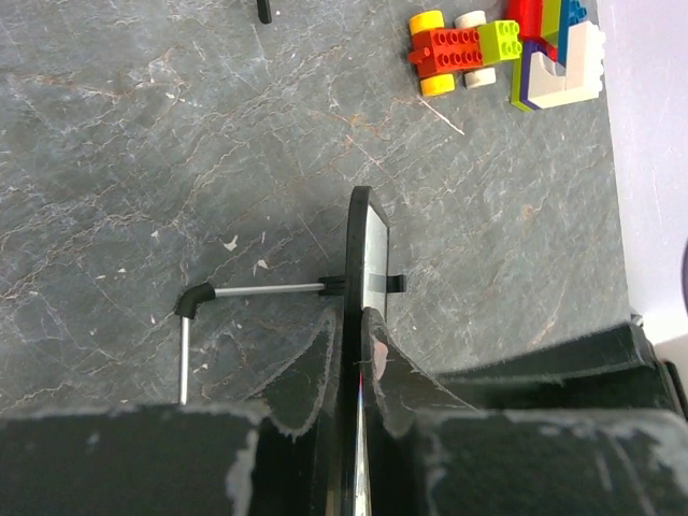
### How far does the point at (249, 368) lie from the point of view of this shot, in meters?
0.301

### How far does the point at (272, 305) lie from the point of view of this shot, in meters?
0.310

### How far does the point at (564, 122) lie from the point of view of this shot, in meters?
0.559

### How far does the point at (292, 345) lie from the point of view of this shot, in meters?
0.321

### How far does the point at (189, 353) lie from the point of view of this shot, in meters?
0.276

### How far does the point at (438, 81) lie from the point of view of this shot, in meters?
0.376

